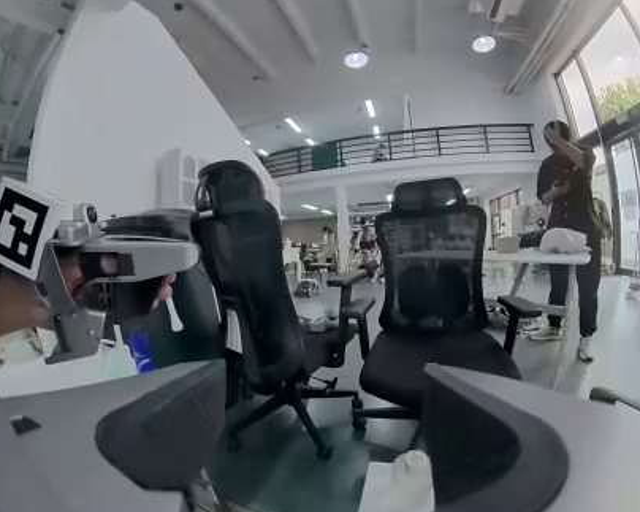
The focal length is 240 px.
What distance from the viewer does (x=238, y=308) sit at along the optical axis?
81.7 centimetres

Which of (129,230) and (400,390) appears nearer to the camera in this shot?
(400,390)

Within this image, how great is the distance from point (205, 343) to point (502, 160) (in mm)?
6628

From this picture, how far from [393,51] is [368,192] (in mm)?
3944

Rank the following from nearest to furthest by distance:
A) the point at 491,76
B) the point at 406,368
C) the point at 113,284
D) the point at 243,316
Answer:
the point at 113,284 → the point at 406,368 → the point at 243,316 → the point at 491,76

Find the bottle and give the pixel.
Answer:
(404, 477)

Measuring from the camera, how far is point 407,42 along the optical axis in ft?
15.12

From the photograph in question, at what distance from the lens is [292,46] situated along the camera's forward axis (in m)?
4.99

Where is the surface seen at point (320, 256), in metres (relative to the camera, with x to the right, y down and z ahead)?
(0.022, 0.002, 6.443)

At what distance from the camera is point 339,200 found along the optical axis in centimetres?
610.7

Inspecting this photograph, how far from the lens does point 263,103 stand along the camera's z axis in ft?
20.41

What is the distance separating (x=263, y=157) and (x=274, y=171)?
1.881 ft

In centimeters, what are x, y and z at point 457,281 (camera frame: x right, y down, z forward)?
(61.3, 11.6, 99.0)

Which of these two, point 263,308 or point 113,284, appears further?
point 263,308

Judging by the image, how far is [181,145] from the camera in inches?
94.04

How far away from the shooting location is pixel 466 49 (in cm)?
432.1

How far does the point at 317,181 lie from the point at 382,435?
19.706 ft

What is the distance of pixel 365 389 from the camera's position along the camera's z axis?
2.285 ft
